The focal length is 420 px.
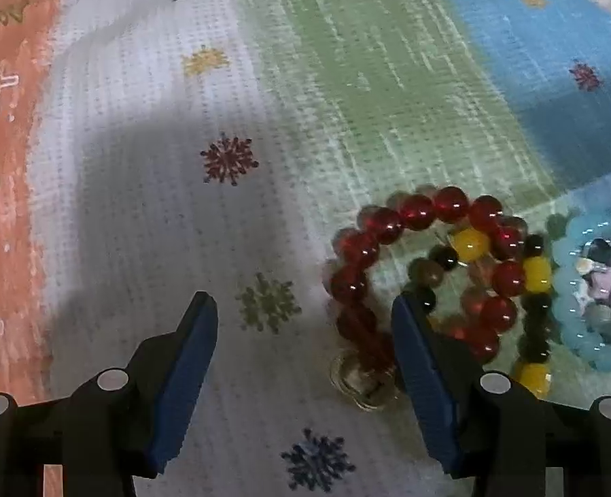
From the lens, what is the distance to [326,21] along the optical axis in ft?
0.621

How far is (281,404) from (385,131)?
0.375ft

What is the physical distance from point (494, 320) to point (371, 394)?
5.0cm

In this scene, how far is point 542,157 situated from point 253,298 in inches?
5.41

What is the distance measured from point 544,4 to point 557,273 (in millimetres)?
173

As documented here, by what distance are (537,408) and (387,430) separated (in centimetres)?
7.2

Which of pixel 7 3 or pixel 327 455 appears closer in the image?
pixel 327 455

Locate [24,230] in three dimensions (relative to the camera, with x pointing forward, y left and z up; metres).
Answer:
(0.154, 0.124, 0.004)

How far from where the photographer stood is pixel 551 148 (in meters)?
0.164

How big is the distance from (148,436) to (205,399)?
73mm

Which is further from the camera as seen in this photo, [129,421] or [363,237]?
[363,237]

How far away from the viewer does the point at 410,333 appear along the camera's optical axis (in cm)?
9.9

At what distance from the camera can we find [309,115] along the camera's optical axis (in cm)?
17.1

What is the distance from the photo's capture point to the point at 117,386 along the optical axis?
0.243ft

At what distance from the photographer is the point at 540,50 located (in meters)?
0.182

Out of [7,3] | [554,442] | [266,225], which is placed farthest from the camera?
[7,3]

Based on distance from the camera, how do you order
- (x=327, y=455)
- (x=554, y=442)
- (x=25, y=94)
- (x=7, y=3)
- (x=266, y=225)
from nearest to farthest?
(x=554, y=442) < (x=327, y=455) < (x=266, y=225) < (x=25, y=94) < (x=7, y=3)

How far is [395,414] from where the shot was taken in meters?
0.134

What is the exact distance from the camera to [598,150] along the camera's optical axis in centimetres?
16.3

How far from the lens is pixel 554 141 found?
0.165 meters

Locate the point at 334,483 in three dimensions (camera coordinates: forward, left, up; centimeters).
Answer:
(12.6, -1.0, -8.0)

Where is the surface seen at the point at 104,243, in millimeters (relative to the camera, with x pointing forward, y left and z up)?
(153, 80, 0)

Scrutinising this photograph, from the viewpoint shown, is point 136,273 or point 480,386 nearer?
point 480,386
